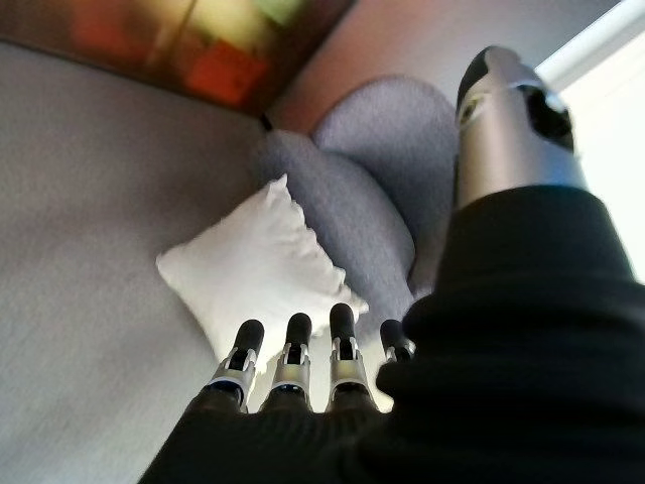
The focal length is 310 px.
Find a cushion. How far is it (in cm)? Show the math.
Location: (258, 266)
Opposite edges: (199, 322), (319, 246)
Span in the image = √((319 − 199)² + (322 − 246)²) = 142 px
Real span ≈ 34.2 cm
Distance = focal length × real span / span in the image = 310 × 34.2 / 142 = 74.7 cm
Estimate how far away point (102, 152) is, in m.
0.86
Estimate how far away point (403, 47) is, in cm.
126.8
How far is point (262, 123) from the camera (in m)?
1.62
